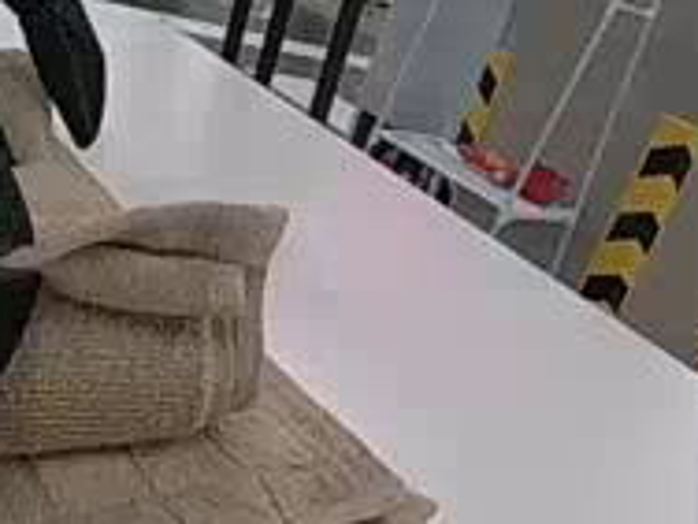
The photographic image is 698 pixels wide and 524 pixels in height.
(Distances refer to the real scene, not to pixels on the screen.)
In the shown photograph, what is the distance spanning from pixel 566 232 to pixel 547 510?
202.7 cm

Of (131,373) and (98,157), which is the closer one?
(131,373)

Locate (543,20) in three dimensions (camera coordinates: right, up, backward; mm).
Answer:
(565, 705, -2376)

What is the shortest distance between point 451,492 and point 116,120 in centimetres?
37.3

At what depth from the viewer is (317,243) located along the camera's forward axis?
45.5cm

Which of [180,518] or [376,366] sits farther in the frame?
[376,366]

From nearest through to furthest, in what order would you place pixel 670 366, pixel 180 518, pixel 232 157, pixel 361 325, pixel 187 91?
1. pixel 180 518
2. pixel 361 325
3. pixel 670 366
4. pixel 232 157
5. pixel 187 91

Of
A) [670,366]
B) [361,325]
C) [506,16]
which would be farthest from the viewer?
[506,16]

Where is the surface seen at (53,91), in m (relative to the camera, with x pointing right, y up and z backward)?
(-0.162, 0.094, -0.432)

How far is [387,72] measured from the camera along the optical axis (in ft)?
9.478

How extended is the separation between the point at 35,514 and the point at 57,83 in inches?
11.38

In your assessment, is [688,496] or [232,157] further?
[232,157]

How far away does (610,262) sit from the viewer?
223.1 cm

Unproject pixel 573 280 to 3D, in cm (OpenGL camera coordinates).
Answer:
(62.5, -5.2, -229.5)

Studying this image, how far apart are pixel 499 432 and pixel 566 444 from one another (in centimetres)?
3.1

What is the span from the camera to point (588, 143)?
2.259m

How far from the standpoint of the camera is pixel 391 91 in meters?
2.600

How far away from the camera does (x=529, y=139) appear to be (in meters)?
2.411

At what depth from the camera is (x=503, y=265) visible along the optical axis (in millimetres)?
508

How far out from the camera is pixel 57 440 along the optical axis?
215 millimetres

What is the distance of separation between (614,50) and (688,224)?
1.730 ft

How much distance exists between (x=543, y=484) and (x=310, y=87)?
5242 mm

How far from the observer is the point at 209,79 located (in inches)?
28.71
